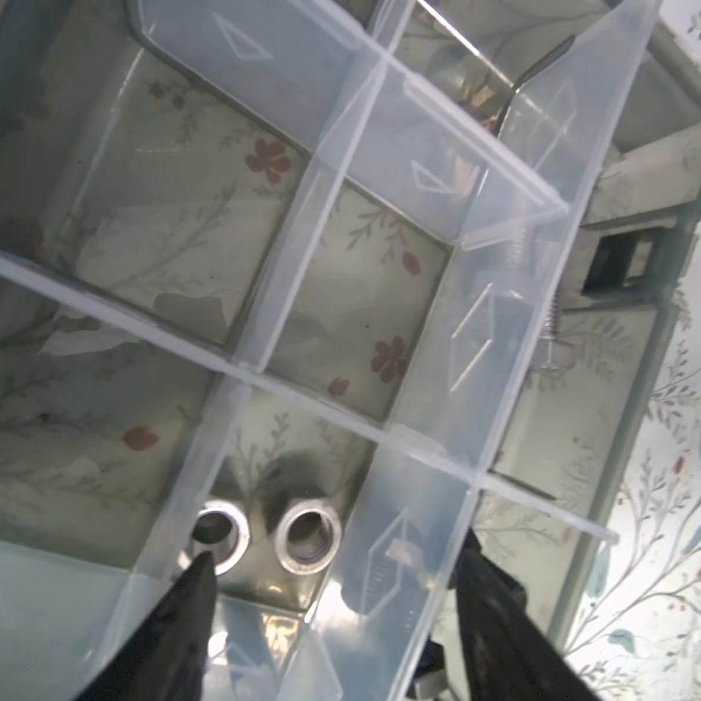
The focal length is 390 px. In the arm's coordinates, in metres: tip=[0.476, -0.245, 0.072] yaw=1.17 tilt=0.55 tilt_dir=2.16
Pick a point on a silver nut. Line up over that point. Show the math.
Silver nut: pixel (223, 536)
Where the gripper would land: (290, 507)
Offset right in the picture: about -0.022 m
Offset up in the picture: about -0.007 m
Picture right, in the arm's axes = (cos(yaw), sin(yaw)) = (cos(1.17), sin(1.17)) = (0.390, 0.921)
Picture up, in the arm's axes = (-sin(yaw), cos(yaw)) = (-0.921, 0.390)
Move = offset right * picture right + offset up * picture up = -0.022 * (0.390, 0.921) + (-0.007) * (-0.921, 0.390) = (-0.002, -0.023) m
Target = tip + move = (0.476, -0.245) + (-0.002, -0.023) = (0.474, -0.268) m
Length of the move = sqrt((-0.002)^2 + (-0.023)^2) = 0.023 m
Lined up before moving (within 0.02 m)? 0.023 >= 0.02, so no
